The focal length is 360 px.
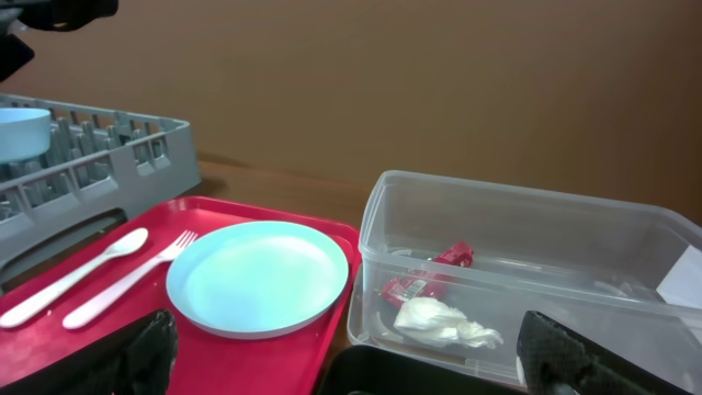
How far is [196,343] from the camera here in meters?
0.31

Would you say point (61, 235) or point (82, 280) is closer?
point (82, 280)

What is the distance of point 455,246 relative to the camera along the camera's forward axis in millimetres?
422

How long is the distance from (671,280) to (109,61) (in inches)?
35.70

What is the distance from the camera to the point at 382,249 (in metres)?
0.43

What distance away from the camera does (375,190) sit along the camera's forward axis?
1.215ft

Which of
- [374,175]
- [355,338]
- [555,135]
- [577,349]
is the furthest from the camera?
[374,175]

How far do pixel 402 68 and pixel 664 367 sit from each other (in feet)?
1.50

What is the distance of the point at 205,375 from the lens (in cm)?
27.9

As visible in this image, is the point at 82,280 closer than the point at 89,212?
Yes

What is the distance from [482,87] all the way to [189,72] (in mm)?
503

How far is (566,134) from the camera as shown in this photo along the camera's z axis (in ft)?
1.74

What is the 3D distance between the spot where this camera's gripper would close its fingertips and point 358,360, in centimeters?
19.0

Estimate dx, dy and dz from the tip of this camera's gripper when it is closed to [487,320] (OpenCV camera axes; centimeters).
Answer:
(10.9, 6.2, 18.1)

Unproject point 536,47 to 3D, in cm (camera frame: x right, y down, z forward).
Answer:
(26.5, -20.7, 49.3)

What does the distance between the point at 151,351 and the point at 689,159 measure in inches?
27.11

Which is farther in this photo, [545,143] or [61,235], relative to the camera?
[545,143]

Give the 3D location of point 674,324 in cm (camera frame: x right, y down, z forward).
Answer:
(22.1, 8.7, 23.9)

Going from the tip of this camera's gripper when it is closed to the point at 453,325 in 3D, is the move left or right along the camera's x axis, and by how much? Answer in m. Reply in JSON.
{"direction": "right", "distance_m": 0.088}

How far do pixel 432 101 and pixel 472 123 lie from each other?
7.1 cm

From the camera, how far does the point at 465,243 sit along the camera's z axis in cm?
44.0

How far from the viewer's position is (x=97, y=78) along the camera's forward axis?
2.272 ft

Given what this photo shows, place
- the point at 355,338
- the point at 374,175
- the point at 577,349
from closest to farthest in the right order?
the point at 577,349
the point at 355,338
the point at 374,175

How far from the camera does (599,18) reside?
46.2 cm

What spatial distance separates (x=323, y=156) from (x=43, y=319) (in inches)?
17.28

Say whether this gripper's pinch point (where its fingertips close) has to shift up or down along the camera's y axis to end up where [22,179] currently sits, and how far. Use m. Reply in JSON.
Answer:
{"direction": "up", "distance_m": 0.052}

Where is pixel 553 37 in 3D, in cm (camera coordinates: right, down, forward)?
(28.2, -21.7, 48.4)
